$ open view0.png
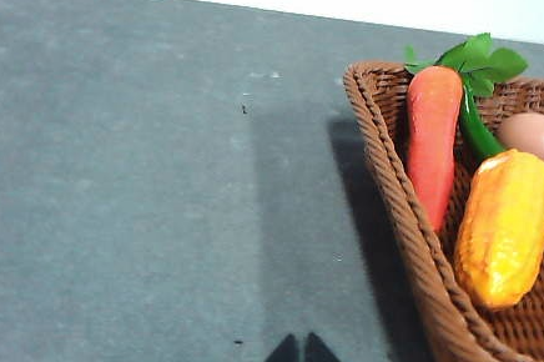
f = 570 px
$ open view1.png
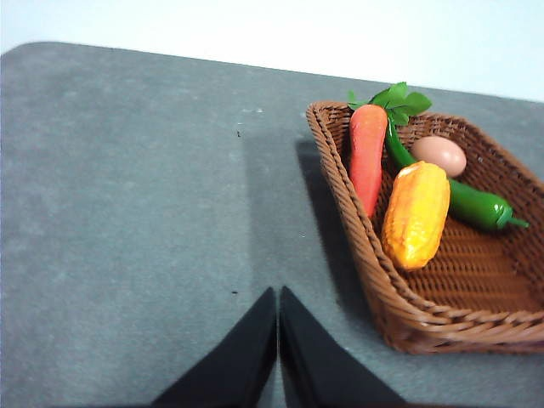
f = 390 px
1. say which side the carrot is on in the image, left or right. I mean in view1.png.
Right
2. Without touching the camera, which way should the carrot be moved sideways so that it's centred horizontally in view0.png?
Left
